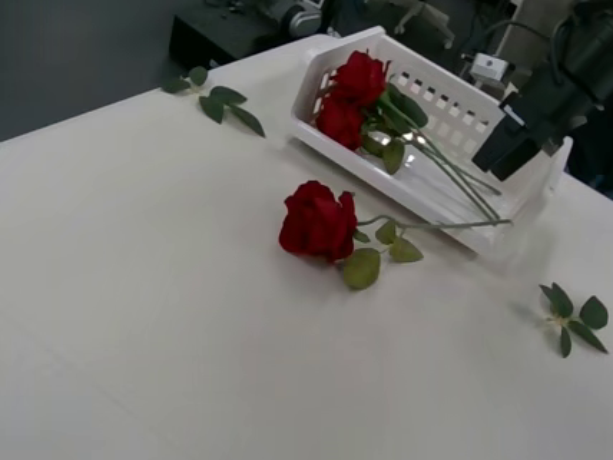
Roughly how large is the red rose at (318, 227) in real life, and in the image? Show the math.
Physical size ≈ 7.5 cm
Endpoints: (314, 256), (325, 186)
Size in the image = √((325 − 314)² + (256 − 186)²) = 71 px
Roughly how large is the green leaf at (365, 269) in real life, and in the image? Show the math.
Physical size ≈ 4.0 cm
Endpoints: (343, 269), (378, 269)
Size in the image = 378 − 343 = 35 px
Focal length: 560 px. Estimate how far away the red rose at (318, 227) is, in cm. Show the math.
Distance from the camera = focal length × physical size ÷ size in the image = 560 × 7.5 ÷ 71 = 59.2 cm
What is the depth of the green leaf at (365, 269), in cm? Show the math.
Distance from the camera = focal length × physical size ÷ size in the image = 560 × 4.0 ÷ 35 = 64.0 cm
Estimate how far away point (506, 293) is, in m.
0.710
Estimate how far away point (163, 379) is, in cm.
45.4
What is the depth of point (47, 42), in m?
2.169
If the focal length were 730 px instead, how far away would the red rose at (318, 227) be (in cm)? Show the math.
Distance from the camera = focal length × physical size ÷ size in the image = 730 × 7.5 ÷ 71 = 77.1 cm
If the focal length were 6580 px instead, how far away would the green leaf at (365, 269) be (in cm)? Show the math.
Distance from the camera = focal length × physical size ÷ size in the image = 6580 × 4.0 ÷ 35 = 752.0 cm
